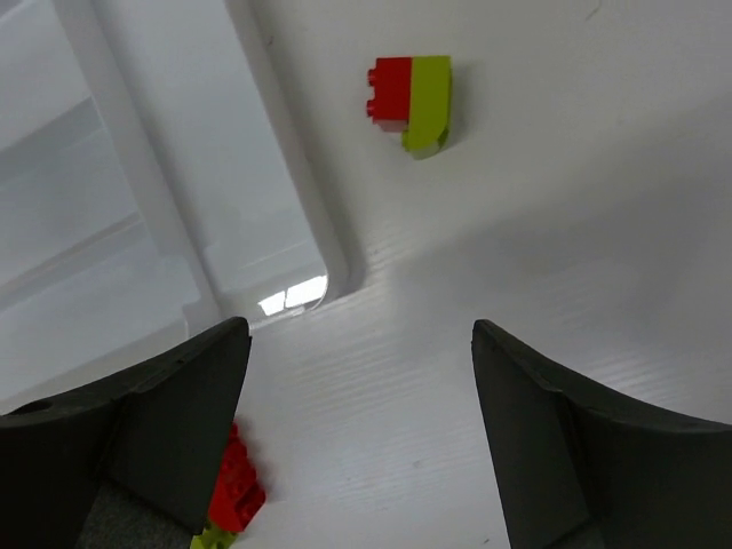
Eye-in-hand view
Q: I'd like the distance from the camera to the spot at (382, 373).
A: Roughly 27.6 cm.
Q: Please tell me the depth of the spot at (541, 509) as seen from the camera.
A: Roughly 8.6 cm.
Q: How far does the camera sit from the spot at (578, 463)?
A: Roughly 7.0 cm.
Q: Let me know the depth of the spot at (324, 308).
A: Roughly 27.9 cm.
